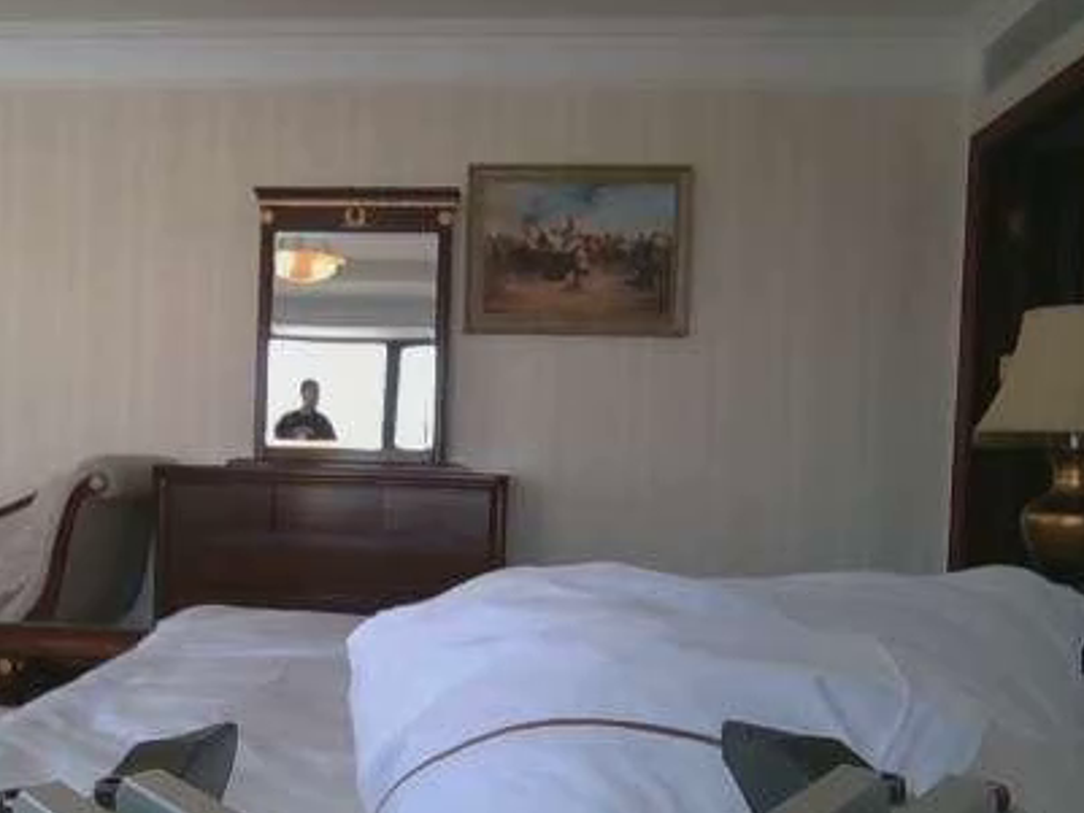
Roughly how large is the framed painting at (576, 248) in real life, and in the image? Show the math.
Physical span: about 78.3 cm
Edges: (470, 247), (689, 251)
Span in the image = sqrt((689 - 470)^2 + (251 - 247)^2) = 219 px
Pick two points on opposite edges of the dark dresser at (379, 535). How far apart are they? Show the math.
Physical span: about 113.9 cm
Edges: (157, 539), (503, 534)
Span in the image = sqrt((503 - 157)^2 + (539 - 534)^2) = 346 px
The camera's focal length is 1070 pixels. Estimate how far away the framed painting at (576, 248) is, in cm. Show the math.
Distance = focal length * physical span / span in the image = 1070 * 78.3 / 219 = 382.6 cm
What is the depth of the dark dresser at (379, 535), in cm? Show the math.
Distance = focal length * physical span / span in the image = 1070 * 113.9 / 346 = 352.2 cm
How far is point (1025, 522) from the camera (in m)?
2.523
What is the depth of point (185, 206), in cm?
396.6
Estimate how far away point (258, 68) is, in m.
3.922
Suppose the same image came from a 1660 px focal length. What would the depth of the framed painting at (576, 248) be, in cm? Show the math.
Distance = focal length * physical span / span in the image = 1660 * 78.3 / 219 = 593.5 cm
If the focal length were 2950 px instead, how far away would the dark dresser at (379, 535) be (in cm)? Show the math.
Distance = focal length * physical span / span in the image = 2950 * 113.9 / 346 = 971.1 cm
